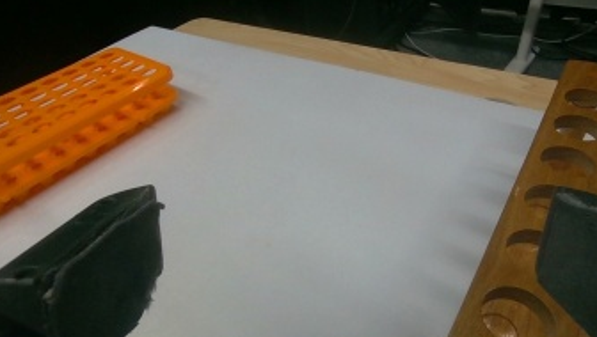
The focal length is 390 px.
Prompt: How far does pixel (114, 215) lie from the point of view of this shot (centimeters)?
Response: Its depth is about 7.0 cm.

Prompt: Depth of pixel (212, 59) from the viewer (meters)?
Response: The camera is 0.521 m from pixel (212, 59).

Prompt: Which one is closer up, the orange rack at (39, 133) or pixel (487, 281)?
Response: That would be pixel (487, 281).

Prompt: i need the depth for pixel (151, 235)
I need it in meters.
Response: The depth is 0.078 m.

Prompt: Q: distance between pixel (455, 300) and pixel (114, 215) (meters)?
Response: Best guess: 0.208 m.

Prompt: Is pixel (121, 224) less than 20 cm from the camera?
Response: yes

